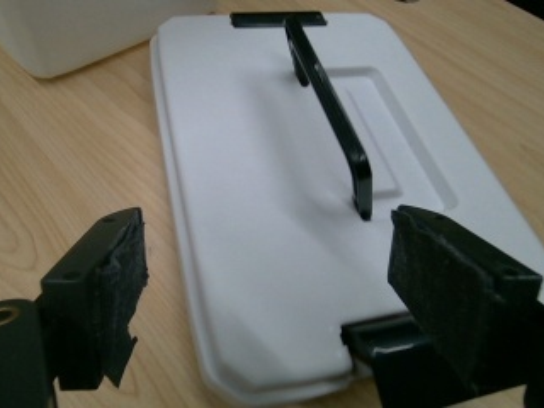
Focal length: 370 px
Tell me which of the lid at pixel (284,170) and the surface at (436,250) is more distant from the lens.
The lid at pixel (284,170).
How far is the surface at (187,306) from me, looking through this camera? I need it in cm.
~15.8 centimeters.
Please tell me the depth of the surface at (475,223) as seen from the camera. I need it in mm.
~199 millimeters.
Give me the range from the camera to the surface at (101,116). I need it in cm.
~21.9 centimeters.
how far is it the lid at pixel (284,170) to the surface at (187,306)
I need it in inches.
~3.2 inches.
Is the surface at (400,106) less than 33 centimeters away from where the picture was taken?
Yes.
